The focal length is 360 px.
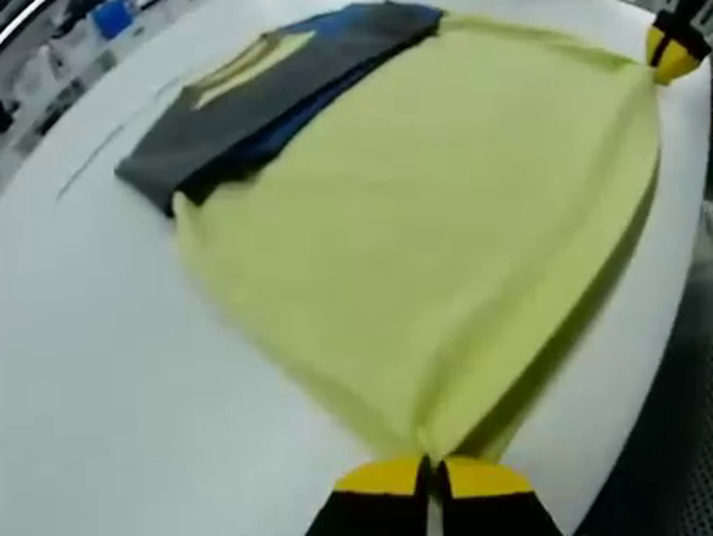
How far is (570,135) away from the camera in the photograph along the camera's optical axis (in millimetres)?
178

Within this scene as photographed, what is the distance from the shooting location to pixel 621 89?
19.2 centimetres

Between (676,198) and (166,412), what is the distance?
0.294 meters

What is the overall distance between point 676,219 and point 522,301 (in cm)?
11.1

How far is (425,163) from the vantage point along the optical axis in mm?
189

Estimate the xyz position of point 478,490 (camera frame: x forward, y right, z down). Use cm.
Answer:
(7.7, 3.0, 5.8)

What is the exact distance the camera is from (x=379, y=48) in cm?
27.1

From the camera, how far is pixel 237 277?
0.585 ft

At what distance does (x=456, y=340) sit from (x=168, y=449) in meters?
0.142

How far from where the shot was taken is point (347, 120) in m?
0.225

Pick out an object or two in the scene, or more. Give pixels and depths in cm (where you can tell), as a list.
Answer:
- white counter [92,413]
- yellow garment [434,226]: 16.6 cm

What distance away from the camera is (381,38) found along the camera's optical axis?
0.934ft

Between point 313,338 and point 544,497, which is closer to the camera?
point 544,497

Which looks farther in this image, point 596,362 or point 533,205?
point 533,205

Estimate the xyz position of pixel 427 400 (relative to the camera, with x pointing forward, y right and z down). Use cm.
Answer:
(12.2, 2.4, 4.7)

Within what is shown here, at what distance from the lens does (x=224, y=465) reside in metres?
0.130

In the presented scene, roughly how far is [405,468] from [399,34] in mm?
330

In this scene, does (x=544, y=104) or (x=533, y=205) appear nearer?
(x=533, y=205)
